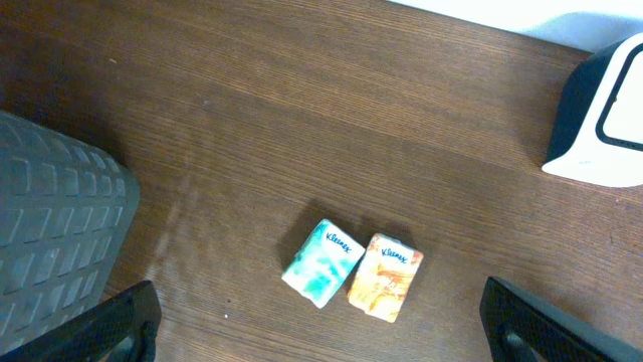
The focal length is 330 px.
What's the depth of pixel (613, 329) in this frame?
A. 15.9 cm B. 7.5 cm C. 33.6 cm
C
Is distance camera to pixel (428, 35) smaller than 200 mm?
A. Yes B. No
B
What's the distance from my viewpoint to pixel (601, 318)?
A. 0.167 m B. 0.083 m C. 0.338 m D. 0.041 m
C
